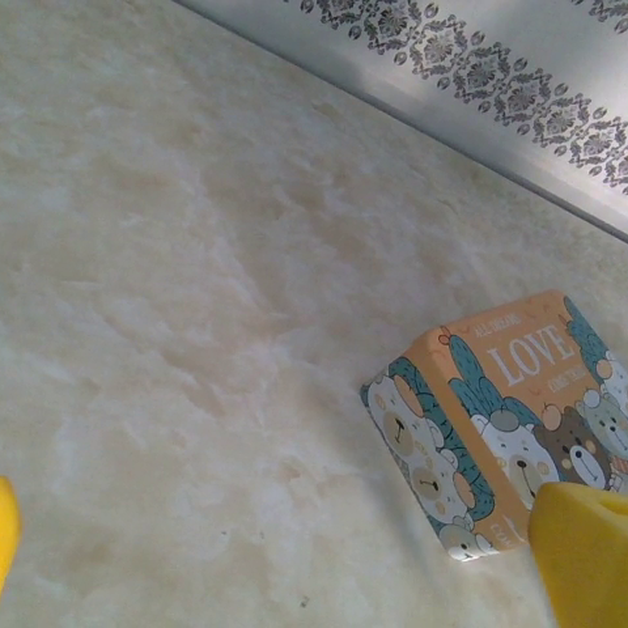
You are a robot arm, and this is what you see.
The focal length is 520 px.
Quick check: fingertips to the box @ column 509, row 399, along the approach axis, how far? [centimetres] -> 17.9 centimetres forward.
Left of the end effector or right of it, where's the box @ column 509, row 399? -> Pretty sure it's right.
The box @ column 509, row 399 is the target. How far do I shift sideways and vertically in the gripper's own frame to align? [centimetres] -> Move 13.7 centimetres right and 10.1 centimetres down.
